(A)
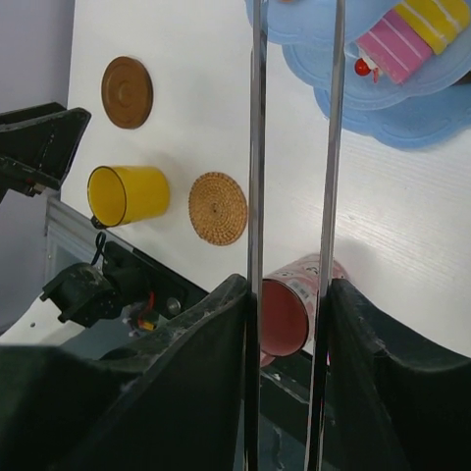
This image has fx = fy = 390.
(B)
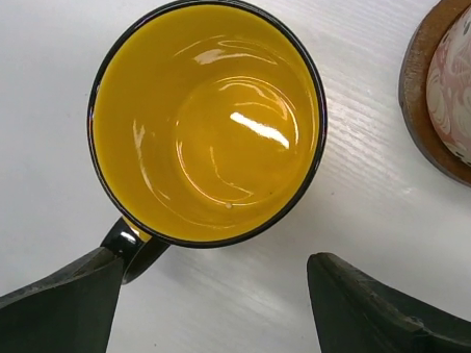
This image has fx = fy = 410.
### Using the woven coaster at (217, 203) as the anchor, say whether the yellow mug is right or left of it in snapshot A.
left

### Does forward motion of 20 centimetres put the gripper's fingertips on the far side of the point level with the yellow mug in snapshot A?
no

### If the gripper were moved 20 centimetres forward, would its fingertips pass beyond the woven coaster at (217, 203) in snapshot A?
no

